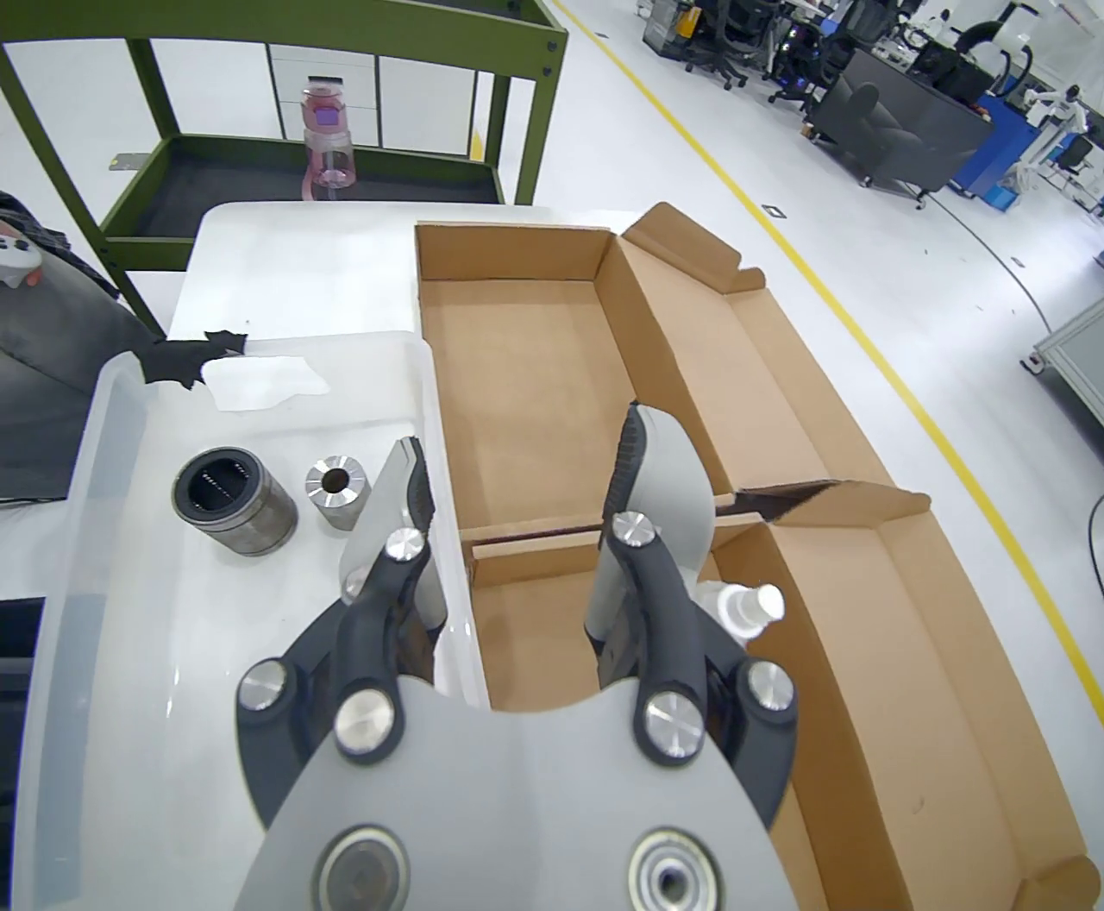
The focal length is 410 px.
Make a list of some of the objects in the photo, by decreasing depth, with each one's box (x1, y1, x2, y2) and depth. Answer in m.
1. black office chair: [682, 0, 781, 91]; 2.992 m
2. black office chair: [768, 0, 898, 110]; 2.582 m
3. gray desk: [809, 49, 994, 197]; 2.378 m
4. green metal cart: [0, 0, 568, 332]; 0.678 m
5. pink water bottle: [301, 79, 356, 201]; 0.652 m
6. small metal cylinder: [305, 456, 371, 531]; 0.291 m
7. small metal cylinder: [172, 448, 298, 556]; 0.285 m
8. cardboard box: [417, 204, 1099, 911]; 0.247 m
9. translucent plastic bin: [13, 332, 487, 911]; 0.214 m
10. white plastic bottle: [695, 581, 785, 645]; 0.199 m

